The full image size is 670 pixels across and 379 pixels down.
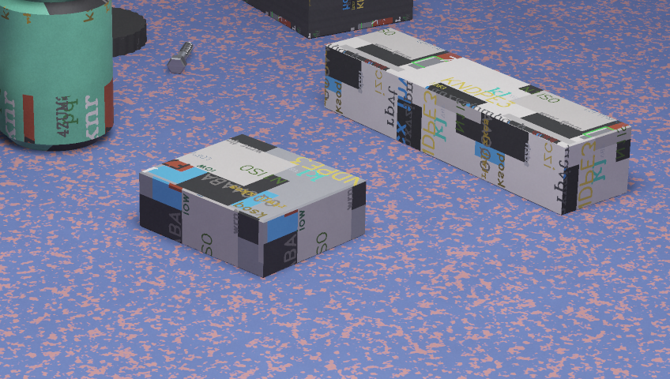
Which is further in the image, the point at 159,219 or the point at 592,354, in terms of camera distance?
the point at 159,219

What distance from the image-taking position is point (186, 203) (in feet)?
3.76

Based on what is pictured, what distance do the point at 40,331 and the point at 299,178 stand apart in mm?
157

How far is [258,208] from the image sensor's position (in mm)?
1127

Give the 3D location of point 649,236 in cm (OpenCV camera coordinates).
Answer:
(15.1, 2.3, 117.8)

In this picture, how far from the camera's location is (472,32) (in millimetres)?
1443

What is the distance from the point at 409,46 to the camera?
130.9 centimetres

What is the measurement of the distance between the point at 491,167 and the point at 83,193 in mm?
204

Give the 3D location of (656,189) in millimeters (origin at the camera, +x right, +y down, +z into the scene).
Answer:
(162, 0, 1231)

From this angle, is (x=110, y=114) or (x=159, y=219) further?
(x=110, y=114)

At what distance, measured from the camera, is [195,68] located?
137.9 cm

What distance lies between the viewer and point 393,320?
3.571 feet

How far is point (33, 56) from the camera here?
1.24 m

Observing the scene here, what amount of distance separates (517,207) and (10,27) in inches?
10.66

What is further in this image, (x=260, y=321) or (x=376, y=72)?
(x=376, y=72)

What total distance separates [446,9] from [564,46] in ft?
0.29

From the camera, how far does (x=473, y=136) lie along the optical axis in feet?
4.05
